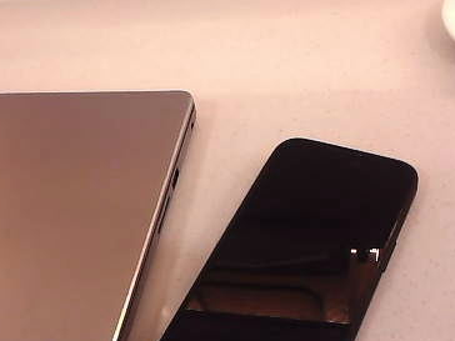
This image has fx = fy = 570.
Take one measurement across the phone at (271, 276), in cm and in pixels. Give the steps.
Actual size ≈ 7.9 cm
Edge pixels: (215, 248), (360, 320)
Size in pixels = √((360 - 215)² + (320 - 248)²) = 162 px
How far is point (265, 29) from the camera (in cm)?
42.1
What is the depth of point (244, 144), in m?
0.350
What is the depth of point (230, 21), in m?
0.435
